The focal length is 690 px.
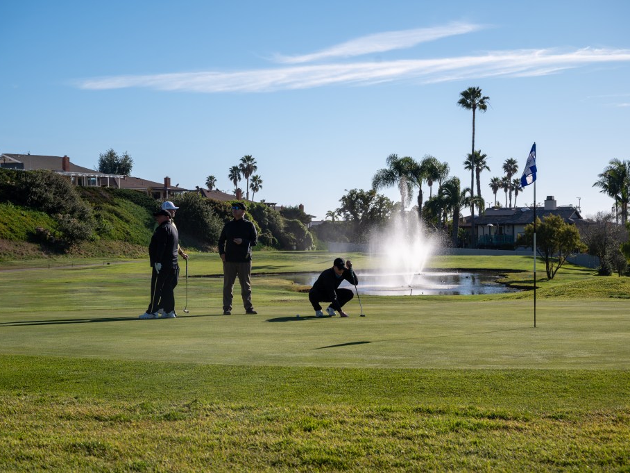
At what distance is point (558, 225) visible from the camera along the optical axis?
162ft

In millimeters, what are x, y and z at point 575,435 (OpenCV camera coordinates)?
(2139, 1635, 5630)

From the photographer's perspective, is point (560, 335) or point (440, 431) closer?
point (440, 431)

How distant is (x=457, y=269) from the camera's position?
60983mm

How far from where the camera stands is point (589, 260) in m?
71.3

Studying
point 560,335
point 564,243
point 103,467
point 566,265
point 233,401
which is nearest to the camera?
point 103,467

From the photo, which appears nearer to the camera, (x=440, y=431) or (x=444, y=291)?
(x=440, y=431)

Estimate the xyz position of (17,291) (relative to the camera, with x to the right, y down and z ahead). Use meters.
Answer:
(-12.31, 2.27, 28.74)

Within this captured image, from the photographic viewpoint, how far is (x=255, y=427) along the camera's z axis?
6.00 metres

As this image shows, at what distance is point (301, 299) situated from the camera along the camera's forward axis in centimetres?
2603

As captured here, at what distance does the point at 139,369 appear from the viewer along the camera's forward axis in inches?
326

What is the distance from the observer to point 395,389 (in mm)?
7235

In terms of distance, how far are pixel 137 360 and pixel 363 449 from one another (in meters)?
4.26

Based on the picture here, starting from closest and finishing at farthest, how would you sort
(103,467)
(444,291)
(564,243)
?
1. (103,467)
2. (444,291)
3. (564,243)

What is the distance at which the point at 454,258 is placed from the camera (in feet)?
250

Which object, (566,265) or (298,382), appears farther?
(566,265)

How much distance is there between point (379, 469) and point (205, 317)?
388 inches

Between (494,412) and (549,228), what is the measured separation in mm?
45613

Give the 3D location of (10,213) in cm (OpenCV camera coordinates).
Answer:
(-3188, -239, 7271)

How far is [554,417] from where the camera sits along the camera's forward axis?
20.3ft

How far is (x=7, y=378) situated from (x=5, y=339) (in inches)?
119

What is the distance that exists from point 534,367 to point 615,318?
6253mm

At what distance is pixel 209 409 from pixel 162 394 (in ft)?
2.87
